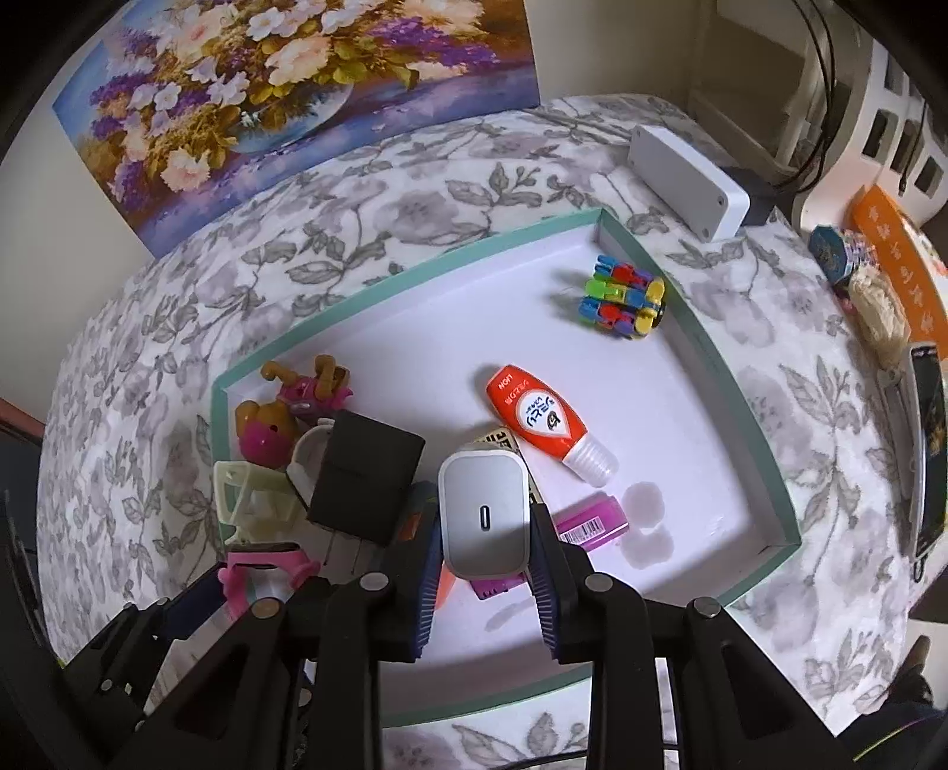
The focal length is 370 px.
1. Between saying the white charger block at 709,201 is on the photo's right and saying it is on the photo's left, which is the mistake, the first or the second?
the second
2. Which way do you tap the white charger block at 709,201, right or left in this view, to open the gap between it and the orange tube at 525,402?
right
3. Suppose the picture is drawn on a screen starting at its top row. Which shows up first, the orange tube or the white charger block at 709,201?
the white charger block
